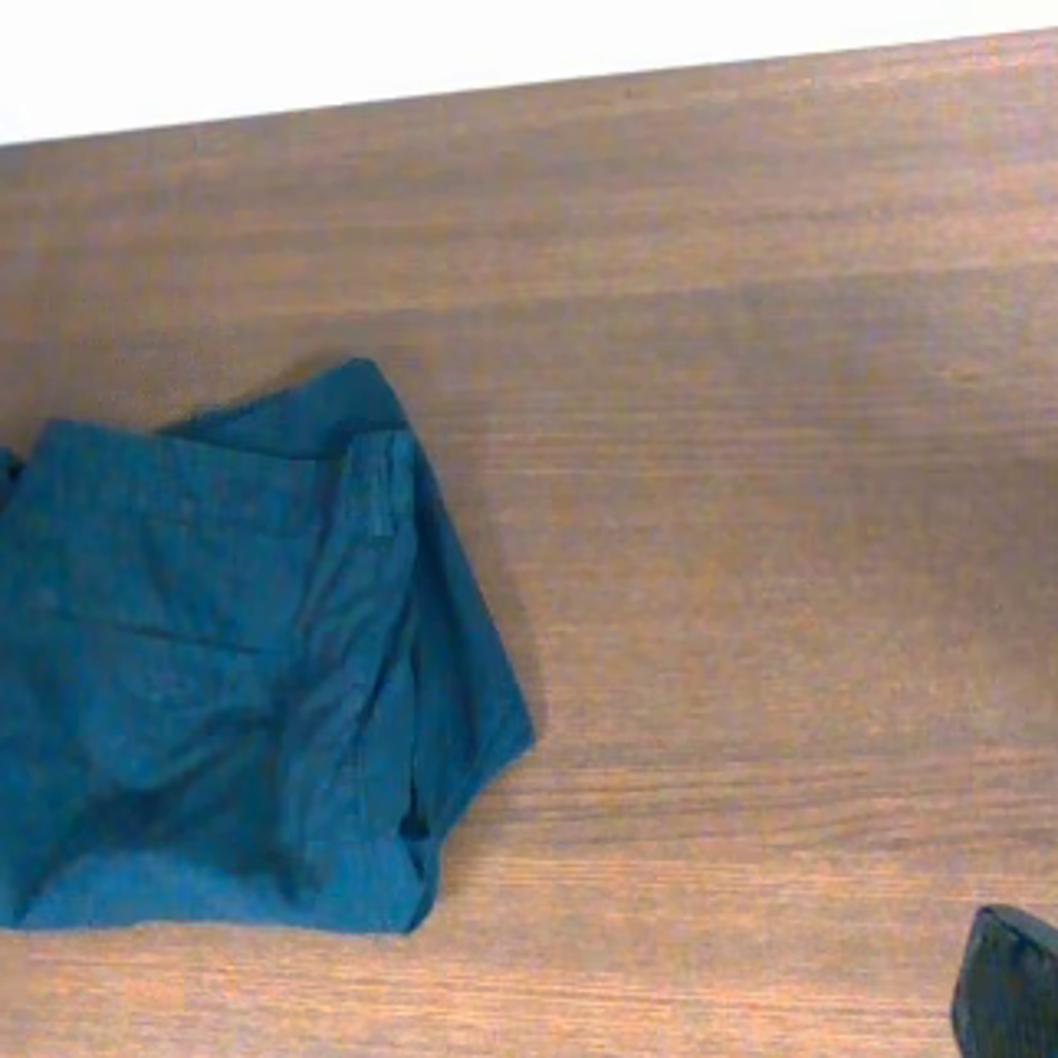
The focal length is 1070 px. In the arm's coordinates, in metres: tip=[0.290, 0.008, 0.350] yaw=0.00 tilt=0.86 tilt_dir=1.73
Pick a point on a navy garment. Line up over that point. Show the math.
Navy garment: pixel (208, 721)
Where the gripper would land: (614, 1015)
Error right in the picture ≈ -0.171 m
Error up in the picture ≈ 0.121 m
Picture right, in the arm's axes = (cos(yaw), sin(yaw)) = (cos(0.00), sin(0.00)) = (1.000, 0.000)
Picture up, in the arm's axes = (-sin(yaw), cos(yaw)) = (0.000, 1.000)
Move = error right · picture right + error up · picture up = -0.171 · (1.000, 0.000) + 0.121 · (0.000, 1.000) = (-0.171, 0.121) m
Goal = tip + move = (0.290, 0.008) + (-0.171, 0.121) = (0.119, 0.129) m
Distance to move = √((-0.171)² + 0.121²) = 0.209 m
Already lined up (within 0.02 m)? 0.209 ≥ 0.02, so no
